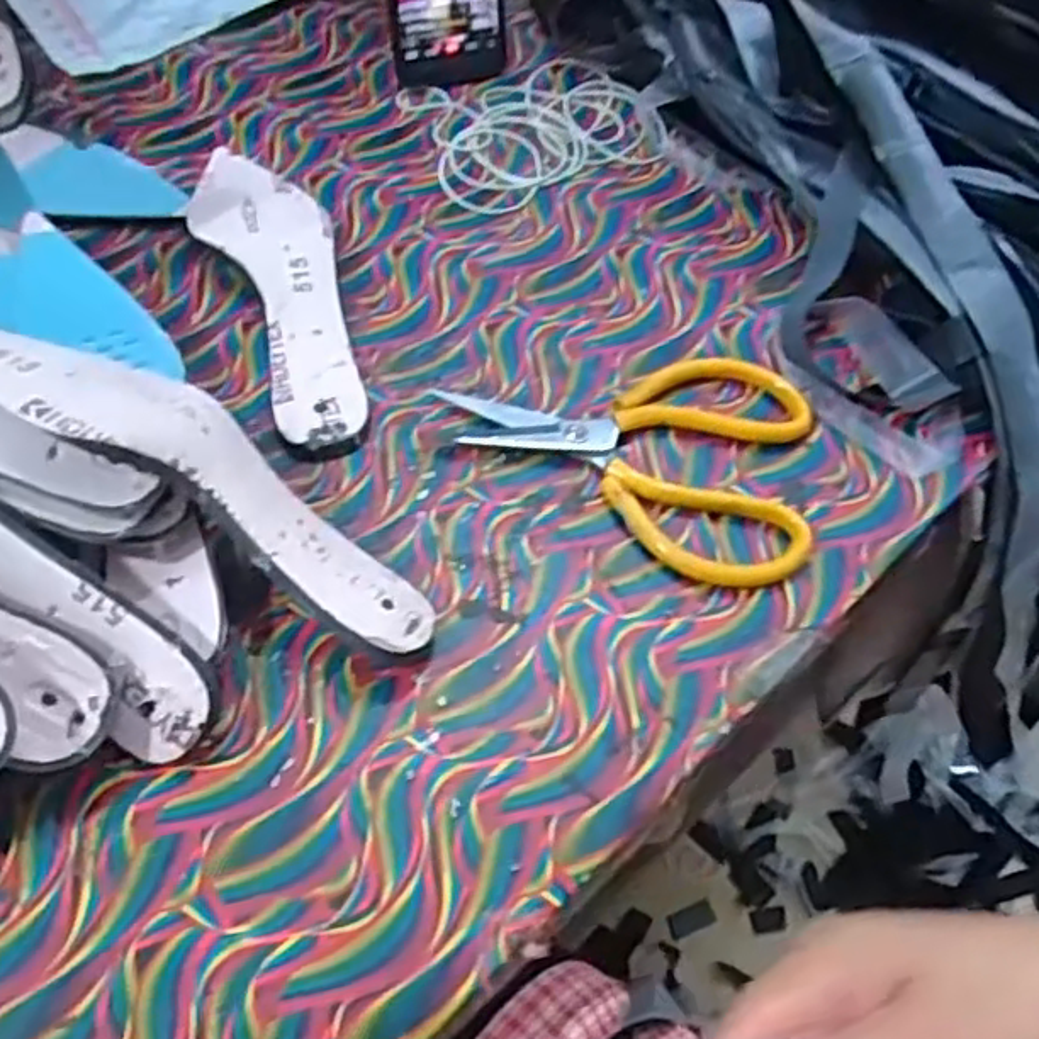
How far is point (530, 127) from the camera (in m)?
0.630
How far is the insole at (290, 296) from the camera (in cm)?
52.7
